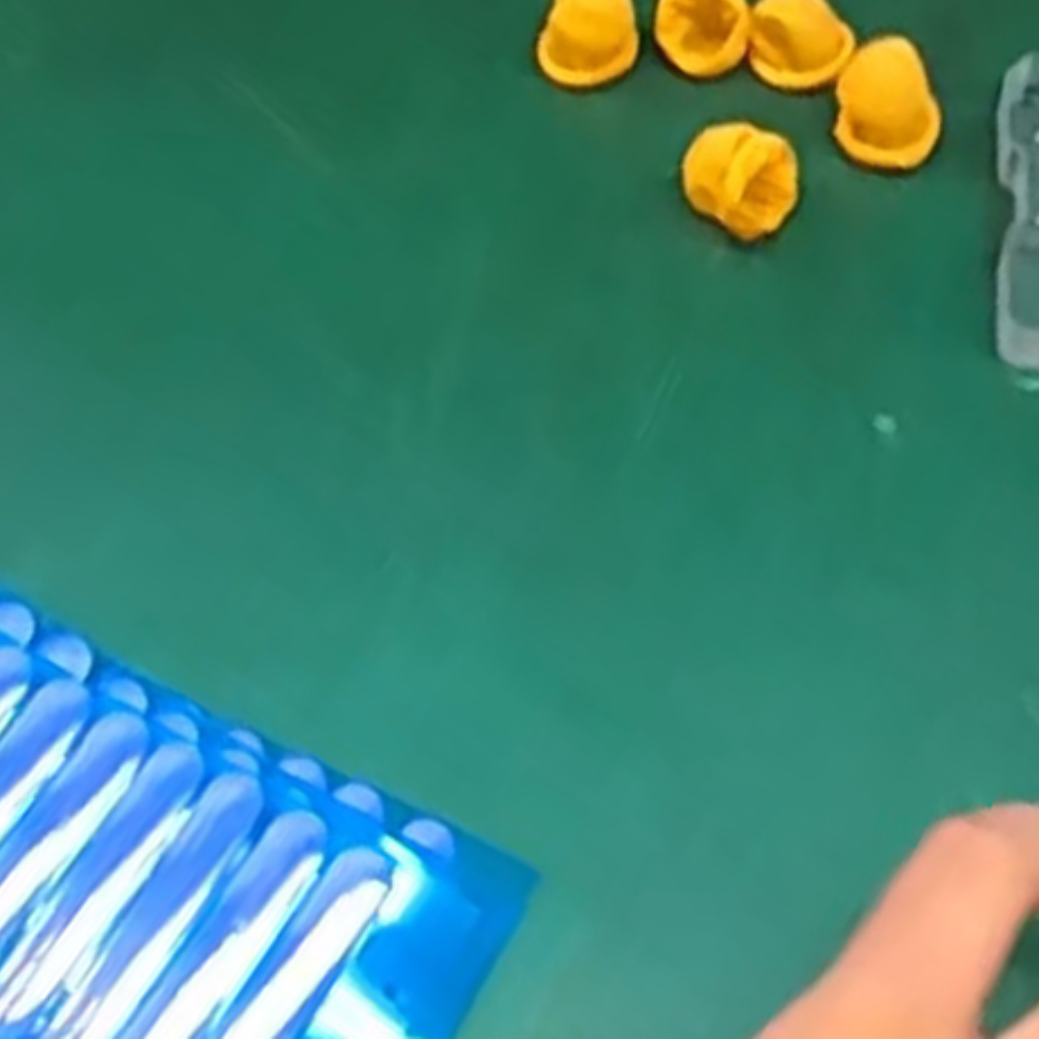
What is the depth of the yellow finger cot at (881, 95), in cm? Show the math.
Opposite edges: (888, 34), (887, 172)
Real span: about 2.7 cm
Apparent span = sqrt((888 - 887)^2 + (172 - 34)^2) = 138 px
Focal length: about 1780 px
Depth = focal length * real span / apparent span = 1780 * 2.7 / 138 = 34.8 cm
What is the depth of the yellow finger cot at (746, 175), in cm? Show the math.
Opposite edges: (744, 121), (744, 243)
Real span: about 2.3 cm
Apparent span = 243 - 121 = 122 px
Depth = focal length * real span / apparent span = 1780 * 2.3 / 122 = 33.6 cm
